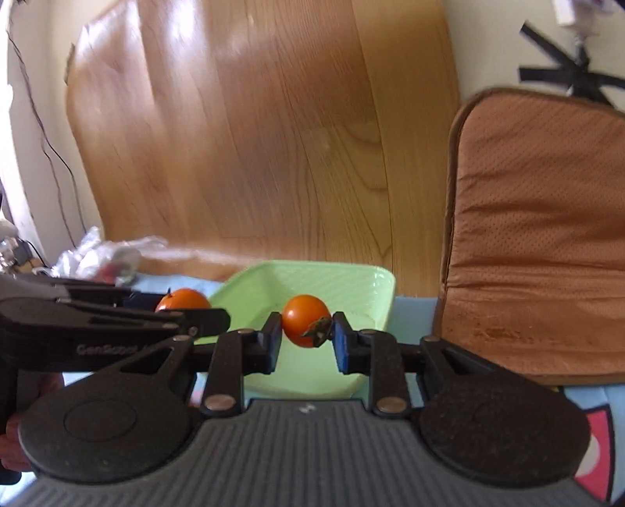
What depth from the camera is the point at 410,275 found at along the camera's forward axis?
0.35 metres

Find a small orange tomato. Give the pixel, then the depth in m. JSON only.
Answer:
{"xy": [306, 320], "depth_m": 0.135}

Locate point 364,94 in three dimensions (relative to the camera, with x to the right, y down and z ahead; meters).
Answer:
(0.061, -0.159, 0.264)

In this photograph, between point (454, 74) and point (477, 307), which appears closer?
point (454, 74)

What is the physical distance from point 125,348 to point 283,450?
85 millimetres

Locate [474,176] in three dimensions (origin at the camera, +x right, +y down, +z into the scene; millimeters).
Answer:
(175, -76, 259)

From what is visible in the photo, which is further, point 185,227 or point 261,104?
point 185,227

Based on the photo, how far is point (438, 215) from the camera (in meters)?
0.31

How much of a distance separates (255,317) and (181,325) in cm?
20.1

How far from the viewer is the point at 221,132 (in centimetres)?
35.1

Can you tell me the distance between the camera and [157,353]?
75 millimetres

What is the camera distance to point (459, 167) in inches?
10.40

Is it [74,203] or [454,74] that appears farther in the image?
[74,203]

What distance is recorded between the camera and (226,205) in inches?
16.51

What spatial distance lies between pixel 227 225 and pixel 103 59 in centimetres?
42.5

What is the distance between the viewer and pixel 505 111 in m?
0.21

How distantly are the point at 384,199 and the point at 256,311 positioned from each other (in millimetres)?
197

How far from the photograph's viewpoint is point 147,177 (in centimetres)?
46.3
